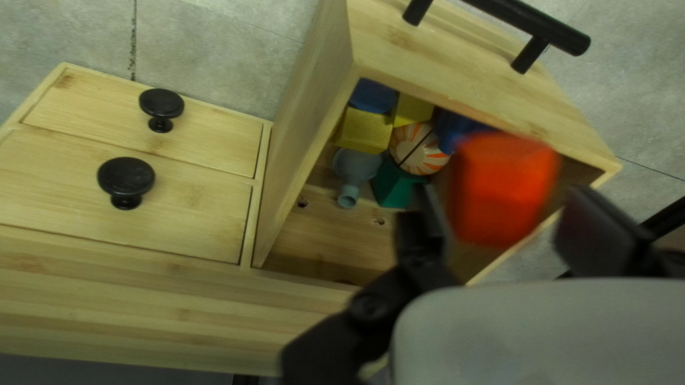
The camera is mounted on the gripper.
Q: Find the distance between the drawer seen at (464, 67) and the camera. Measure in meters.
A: 0.195 meters
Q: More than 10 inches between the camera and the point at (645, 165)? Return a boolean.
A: true
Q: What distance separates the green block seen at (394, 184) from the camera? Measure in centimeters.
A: 35.0 centimeters
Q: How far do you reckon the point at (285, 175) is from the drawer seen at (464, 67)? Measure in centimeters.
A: 11.0 centimeters
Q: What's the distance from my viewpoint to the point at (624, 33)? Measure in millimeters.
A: 301 millimeters
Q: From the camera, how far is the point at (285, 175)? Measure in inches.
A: 8.4 inches
